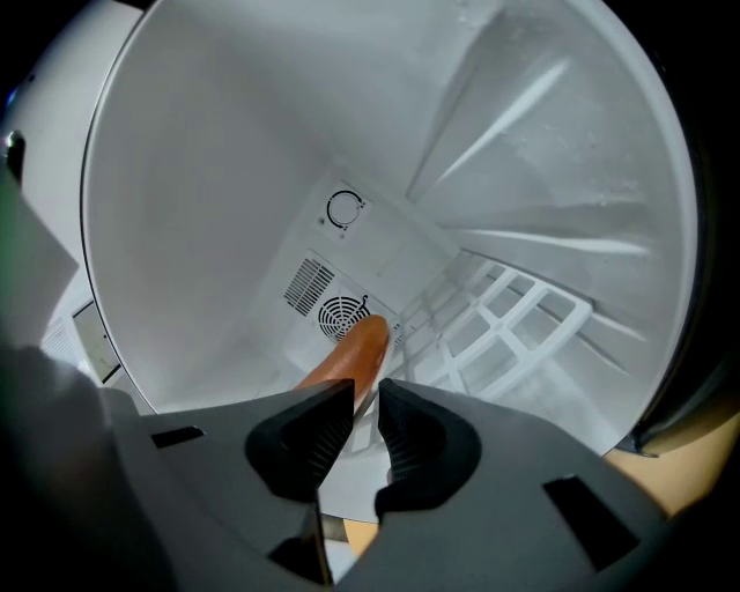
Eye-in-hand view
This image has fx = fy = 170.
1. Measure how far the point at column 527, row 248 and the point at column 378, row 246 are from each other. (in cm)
16.4 cm
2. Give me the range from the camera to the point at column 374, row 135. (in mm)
80 mm
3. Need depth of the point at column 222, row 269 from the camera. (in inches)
5.7 in
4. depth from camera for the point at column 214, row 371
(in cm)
21.2 cm
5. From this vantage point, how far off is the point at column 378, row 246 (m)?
0.211 m
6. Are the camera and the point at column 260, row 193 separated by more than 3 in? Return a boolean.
true
